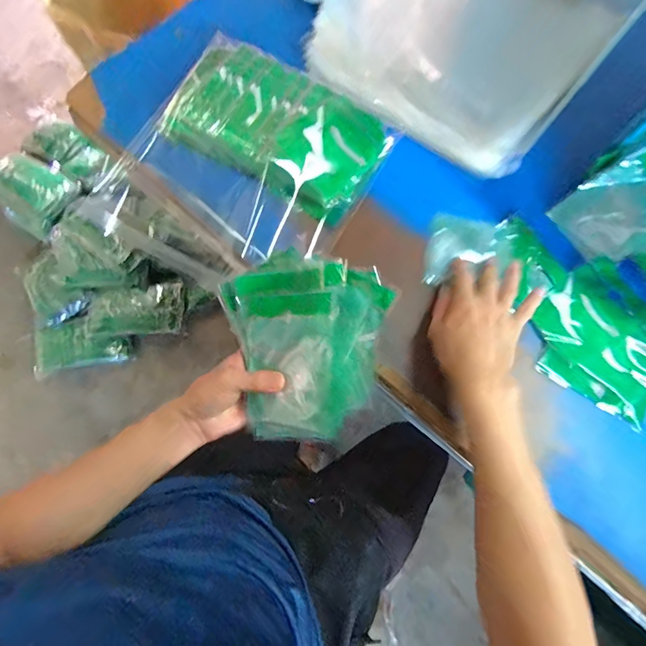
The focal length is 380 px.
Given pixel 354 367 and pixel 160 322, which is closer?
pixel 354 367

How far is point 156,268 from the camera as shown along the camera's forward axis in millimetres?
1085

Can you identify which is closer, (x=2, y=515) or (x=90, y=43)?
(x=2, y=515)

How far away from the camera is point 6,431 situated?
3.930 ft

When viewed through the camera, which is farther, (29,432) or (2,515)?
(29,432)

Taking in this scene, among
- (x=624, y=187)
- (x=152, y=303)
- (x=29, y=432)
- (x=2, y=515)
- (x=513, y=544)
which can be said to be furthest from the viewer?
(x=29, y=432)

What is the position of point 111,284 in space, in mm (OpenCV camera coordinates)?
(-612, -113, 1090)

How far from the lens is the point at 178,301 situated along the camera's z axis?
1116 millimetres

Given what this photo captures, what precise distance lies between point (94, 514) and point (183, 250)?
0.840 m

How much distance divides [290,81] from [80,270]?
89.9 centimetres

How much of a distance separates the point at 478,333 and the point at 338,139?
288mm

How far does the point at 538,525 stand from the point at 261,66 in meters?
0.581

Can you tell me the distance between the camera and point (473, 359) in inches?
14.64

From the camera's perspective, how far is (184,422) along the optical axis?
1.308 ft

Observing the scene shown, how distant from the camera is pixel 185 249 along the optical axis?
110.1 cm

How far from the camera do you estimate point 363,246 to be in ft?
1.542

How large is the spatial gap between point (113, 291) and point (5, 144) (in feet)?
2.411

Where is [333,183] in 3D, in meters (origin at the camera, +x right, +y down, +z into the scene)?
(0.013, -0.170, 0.461)

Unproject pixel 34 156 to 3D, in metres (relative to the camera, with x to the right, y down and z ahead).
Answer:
(-0.929, -0.535, 1.215)

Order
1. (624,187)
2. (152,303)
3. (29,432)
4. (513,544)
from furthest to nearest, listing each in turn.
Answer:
(29,432), (152,303), (624,187), (513,544)

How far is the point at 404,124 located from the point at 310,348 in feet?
1.161

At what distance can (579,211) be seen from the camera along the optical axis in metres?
0.490

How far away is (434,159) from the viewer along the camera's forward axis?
1.688ft
